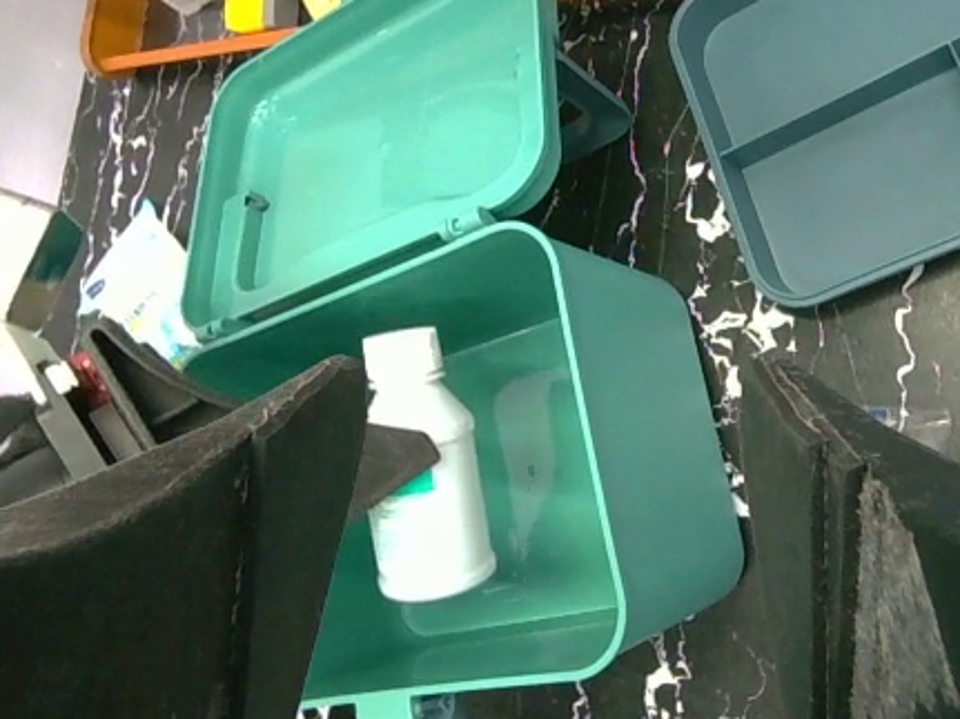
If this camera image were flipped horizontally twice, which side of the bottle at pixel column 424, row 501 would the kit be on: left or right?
Right.

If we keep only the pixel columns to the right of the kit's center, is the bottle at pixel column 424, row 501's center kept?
No.

